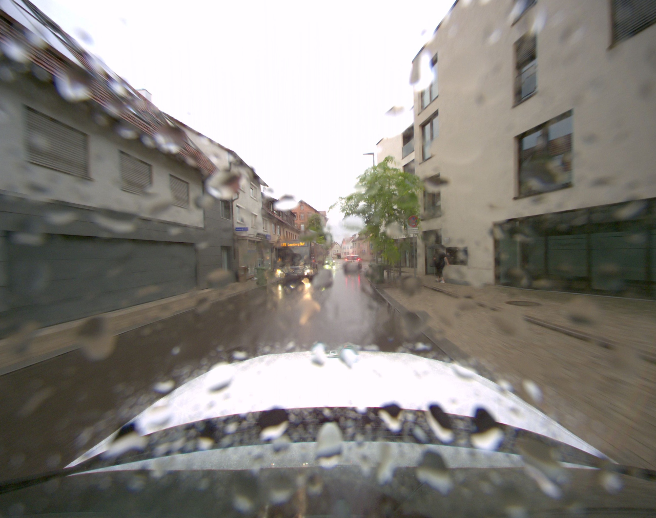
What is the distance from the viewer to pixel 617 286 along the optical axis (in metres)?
8.53

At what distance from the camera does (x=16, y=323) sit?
5.25m

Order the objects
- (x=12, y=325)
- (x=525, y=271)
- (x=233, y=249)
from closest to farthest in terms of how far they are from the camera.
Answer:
(x=12, y=325), (x=525, y=271), (x=233, y=249)

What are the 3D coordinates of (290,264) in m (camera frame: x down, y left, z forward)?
(0.49, 2.98, 17.38)

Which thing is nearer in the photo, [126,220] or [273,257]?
[126,220]

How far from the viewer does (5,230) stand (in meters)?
5.05

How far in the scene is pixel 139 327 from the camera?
5903 mm

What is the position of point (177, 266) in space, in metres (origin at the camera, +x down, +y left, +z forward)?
(0.41, 6.80, 10.73)

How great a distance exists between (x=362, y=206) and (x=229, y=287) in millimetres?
8691

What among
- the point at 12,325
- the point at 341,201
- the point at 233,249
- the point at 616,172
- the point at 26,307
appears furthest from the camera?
the point at 233,249

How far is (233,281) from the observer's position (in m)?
16.3

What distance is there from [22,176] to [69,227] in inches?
51.6

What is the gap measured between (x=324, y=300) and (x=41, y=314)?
23.7 feet

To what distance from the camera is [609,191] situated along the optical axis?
273 inches

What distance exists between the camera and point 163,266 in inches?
389

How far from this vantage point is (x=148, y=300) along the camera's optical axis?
9004 millimetres

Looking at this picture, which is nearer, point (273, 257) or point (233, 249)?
point (233, 249)

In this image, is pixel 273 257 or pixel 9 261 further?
pixel 273 257

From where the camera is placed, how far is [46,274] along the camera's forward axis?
5847 millimetres

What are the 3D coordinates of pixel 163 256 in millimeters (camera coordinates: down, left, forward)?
(-60, 6821, 9908)

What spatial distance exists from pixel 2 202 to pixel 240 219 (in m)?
14.1

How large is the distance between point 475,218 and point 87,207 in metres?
14.3

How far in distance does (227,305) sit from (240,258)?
333 cm
